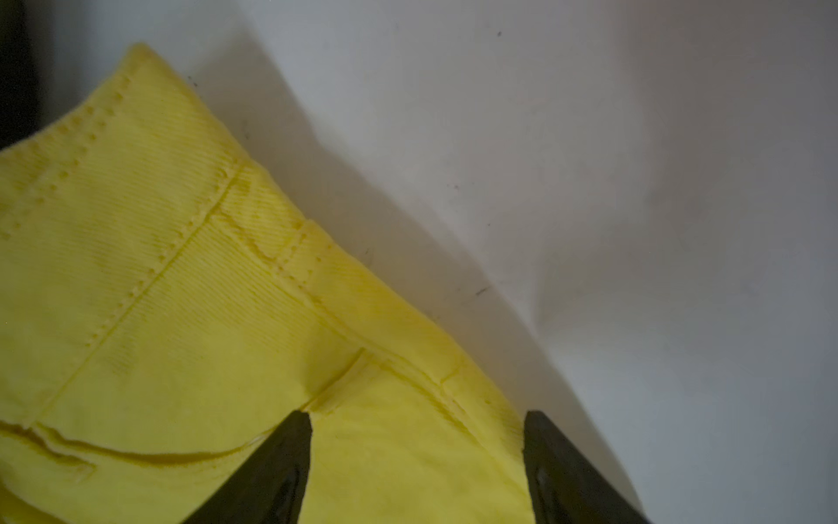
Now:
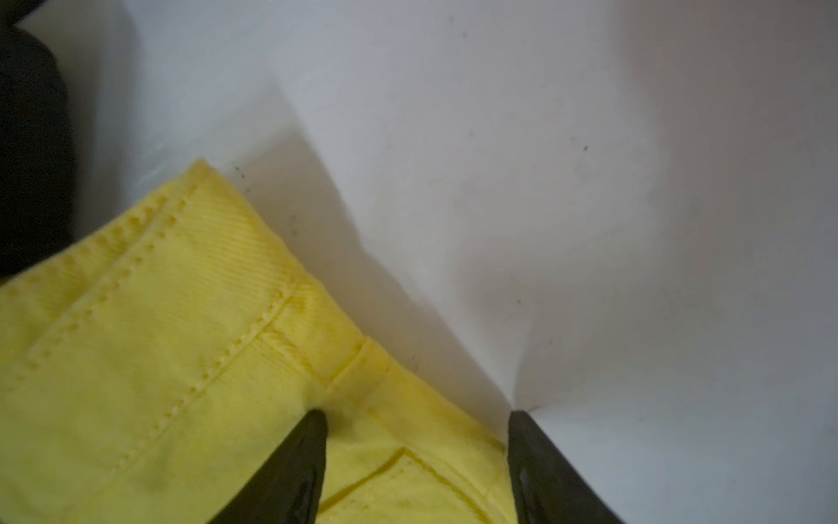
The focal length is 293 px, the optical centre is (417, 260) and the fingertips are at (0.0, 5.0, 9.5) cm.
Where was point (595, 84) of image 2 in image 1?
out of view
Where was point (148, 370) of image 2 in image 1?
[109, 246]
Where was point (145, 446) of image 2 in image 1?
[111, 325]
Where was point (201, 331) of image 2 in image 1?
[154, 209]
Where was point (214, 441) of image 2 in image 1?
[173, 325]
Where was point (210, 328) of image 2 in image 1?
[161, 206]
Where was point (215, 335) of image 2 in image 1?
[167, 213]
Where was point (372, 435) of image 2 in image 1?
[324, 324]
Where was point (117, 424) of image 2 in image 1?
[84, 300]
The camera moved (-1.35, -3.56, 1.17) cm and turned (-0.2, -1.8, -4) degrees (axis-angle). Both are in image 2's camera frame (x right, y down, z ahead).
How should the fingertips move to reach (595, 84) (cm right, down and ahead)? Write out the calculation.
Same point in image 1: out of view, so can't triangulate
Depth ≈ 7.7 cm
Right of the camera ≈ 4.7 cm
Down from the camera ≈ -4.3 cm
From the fingertips = (right, down, depth) - fingertips = (4.7, -4.3, 7.7) - (0.0, 5.0, 9.5) = (4.7, -9.3, -1.8) cm
Is that point where the fingertips would close? no
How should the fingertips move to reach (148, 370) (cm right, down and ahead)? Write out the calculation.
Same point in image 1: (109, 246)
Lens distortion: small
With the camera's turn undone = (109, 246) rotated by (0.2, 1.8, 4) degrees = (129, 225)
Shift in y = 225 - 370 = -145 px
Pixels from centre = 225 - 260 = -35 px
Depth = (focal length * move down - pixels from centre * move ahead) / shift = (293 * (-3.56) - (-35) * 1.17) / (-145) = (-1043.08 - (-40.95)) / (-145) = -1002.13 / (-145) = 6.9 cm
Right of the camera ≈ -6.4 cm
Down from the camera ≈ 2.4 cm
From the fingertips = (right, down, depth) - fingertips = (-6.4, 2.4, 6.9) - (0.0, 5.0, 9.5) = (-6.4, -2.6, -2.6) cm
Is that point where the fingertips would close? no
